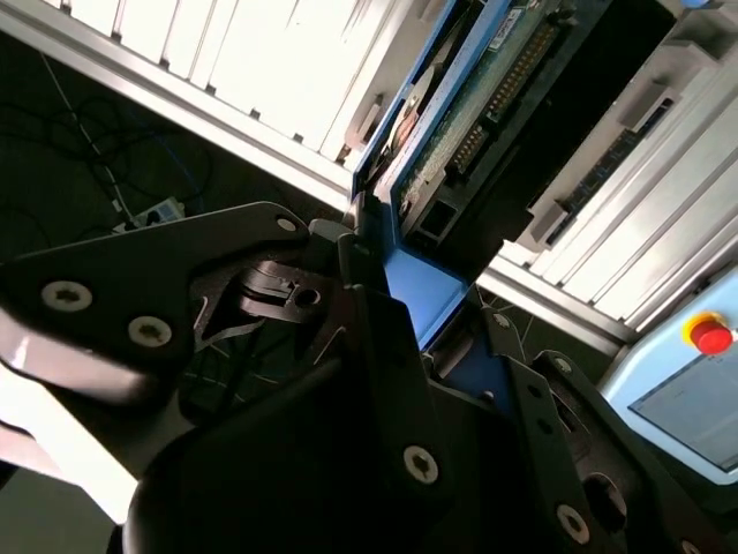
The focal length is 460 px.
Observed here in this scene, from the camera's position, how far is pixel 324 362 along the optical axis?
0.285 ft

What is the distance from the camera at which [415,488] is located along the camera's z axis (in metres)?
0.061

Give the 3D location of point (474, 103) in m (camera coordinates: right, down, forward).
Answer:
(0.029, -0.047, 0.125)

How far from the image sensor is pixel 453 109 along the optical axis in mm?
143

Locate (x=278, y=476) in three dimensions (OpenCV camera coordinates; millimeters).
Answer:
(-12, 28, 63)

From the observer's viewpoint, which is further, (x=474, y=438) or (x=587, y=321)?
(x=587, y=321)

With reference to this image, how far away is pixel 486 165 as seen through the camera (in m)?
0.115

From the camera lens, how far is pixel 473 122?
119mm

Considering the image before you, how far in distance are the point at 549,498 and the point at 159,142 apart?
137.5 centimetres

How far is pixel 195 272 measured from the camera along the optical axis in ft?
0.278

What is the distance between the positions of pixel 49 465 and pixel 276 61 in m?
0.345

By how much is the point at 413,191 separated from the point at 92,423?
106mm

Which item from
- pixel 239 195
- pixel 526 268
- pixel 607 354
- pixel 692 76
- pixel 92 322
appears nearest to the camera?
pixel 92 322

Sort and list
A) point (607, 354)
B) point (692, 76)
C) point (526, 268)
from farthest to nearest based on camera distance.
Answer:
point (607, 354) → point (526, 268) → point (692, 76)

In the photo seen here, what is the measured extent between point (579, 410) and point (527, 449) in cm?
3.6

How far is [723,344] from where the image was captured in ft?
1.291

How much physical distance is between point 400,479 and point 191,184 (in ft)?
4.474

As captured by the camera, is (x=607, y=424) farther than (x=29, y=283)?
Yes

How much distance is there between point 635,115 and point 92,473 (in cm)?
39.5

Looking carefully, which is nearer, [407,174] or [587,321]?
[407,174]

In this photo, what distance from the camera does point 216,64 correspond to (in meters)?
0.362

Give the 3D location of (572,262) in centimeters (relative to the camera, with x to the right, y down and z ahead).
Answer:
(19.3, -1.1, 42.8)

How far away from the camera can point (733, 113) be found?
0.358 metres
